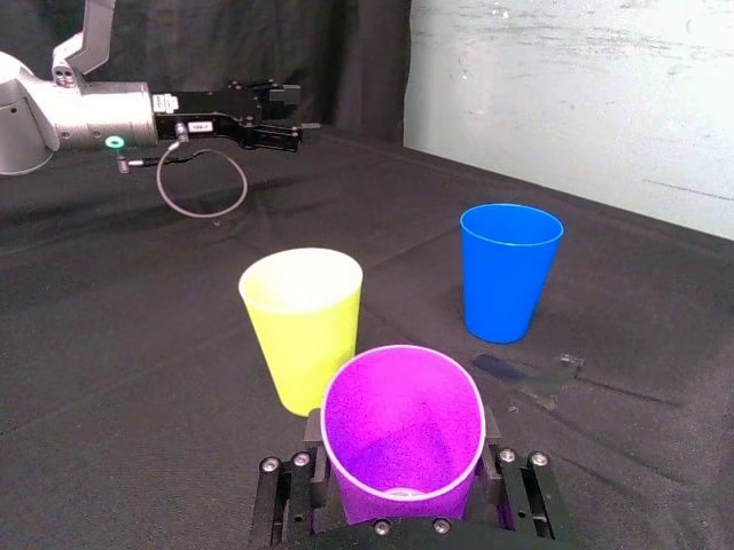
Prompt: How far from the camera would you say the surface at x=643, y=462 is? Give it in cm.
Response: 22.9

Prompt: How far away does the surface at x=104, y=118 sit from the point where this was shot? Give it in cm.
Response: 37.9

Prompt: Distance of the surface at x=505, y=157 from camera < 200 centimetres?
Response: Yes.

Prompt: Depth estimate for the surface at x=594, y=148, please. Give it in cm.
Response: 75.5

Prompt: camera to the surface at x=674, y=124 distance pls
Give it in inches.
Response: 25.7

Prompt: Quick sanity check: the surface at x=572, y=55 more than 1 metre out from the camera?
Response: No.

